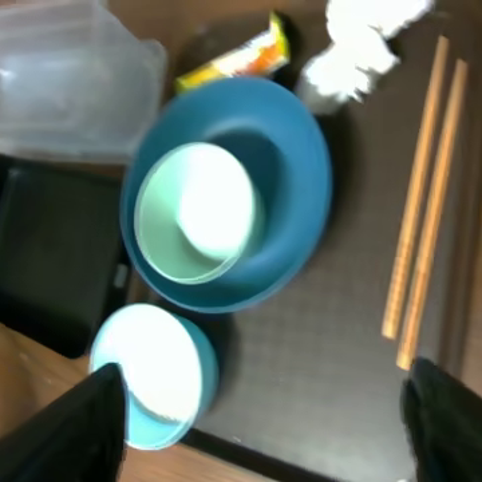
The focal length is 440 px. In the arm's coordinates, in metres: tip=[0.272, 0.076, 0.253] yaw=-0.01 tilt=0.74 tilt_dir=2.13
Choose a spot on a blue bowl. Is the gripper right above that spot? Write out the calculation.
Blue bowl: pixel (243, 114)
Spot straight below the gripper: (413, 342)
Error right in the image ~ -0.132 m
Error up in the image ~ 0.198 m
Image right, in the arm's axes = (cos(yaw), sin(yaw)) = (cos(-0.01), sin(-0.01)) = (1.000, -0.010)
Image up, in the arm's axes = (-sin(yaw), cos(yaw)) = (0.010, 1.000)
Move = error right * image right + error up * image up = -0.132 * (1.000, -0.010) + 0.198 * (0.010, 1.000) = (-0.130, 0.199) m
New position = tip + move = (0.272, 0.076) + (-0.130, 0.199) = (0.142, 0.275) m
Length of the move = sqrt((-0.130)**2 + 0.199**2) = 0.238 m
Lined up (within 0.02 m)? 0.238 >= 0.02, so no
